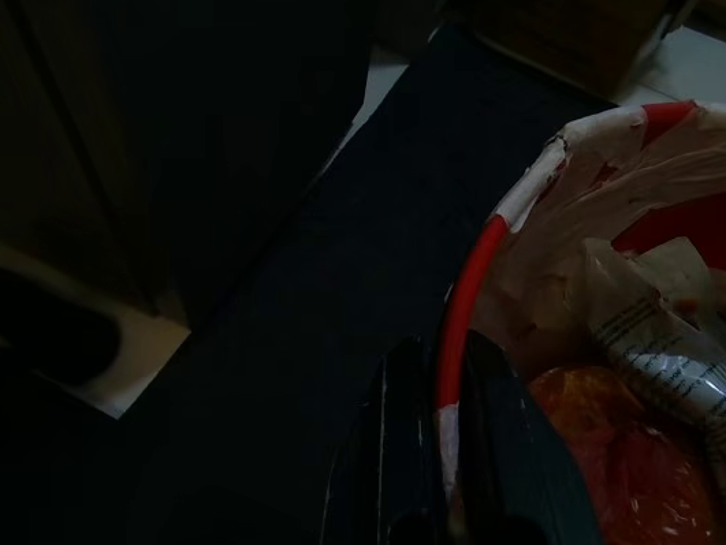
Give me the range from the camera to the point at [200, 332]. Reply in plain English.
Roughly 0.76 m.
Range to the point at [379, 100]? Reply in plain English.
1.01 m from the camera.
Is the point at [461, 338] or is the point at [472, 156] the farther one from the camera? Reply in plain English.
The point at [472, 156] is the more distant one.
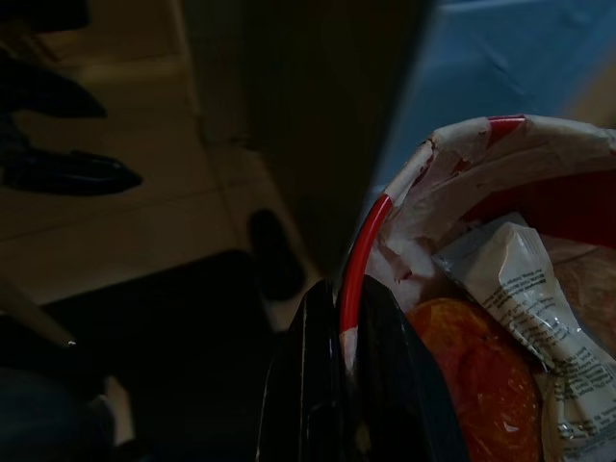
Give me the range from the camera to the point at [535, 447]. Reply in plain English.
Roughly 0.12 m.
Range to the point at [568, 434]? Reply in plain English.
0.12 m from the camera.
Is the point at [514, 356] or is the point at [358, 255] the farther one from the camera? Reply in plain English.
The point at [514, 356] is the more distant one.
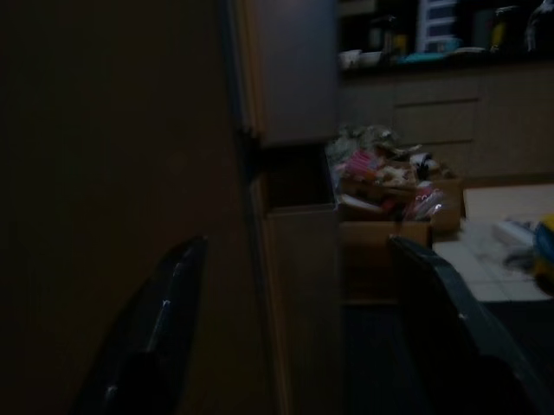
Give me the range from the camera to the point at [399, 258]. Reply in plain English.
Roughly 0.11 m.
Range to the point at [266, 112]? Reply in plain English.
0.21 m from the camera.
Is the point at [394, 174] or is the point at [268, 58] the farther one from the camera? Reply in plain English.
The point at [394, 174] is the more distant one.
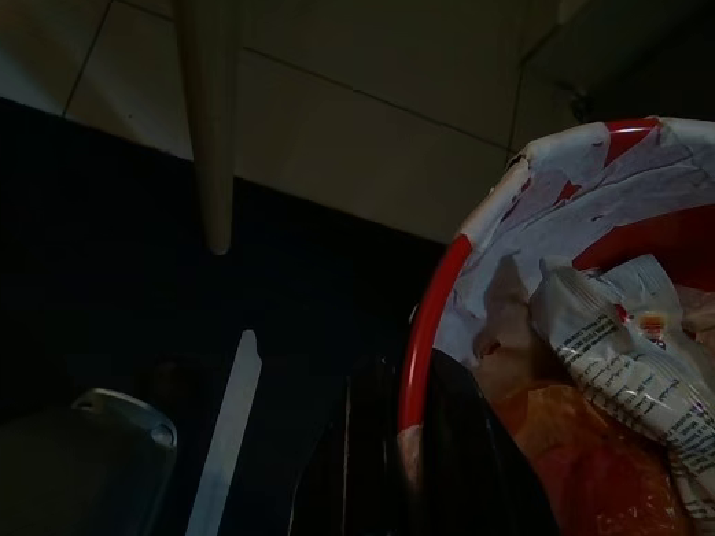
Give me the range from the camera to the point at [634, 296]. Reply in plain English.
Roughly 0.16 m.
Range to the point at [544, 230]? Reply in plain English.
0.13 m from the camera.
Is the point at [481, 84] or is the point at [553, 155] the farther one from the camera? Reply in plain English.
The point at [481, 84] is the more distant one.
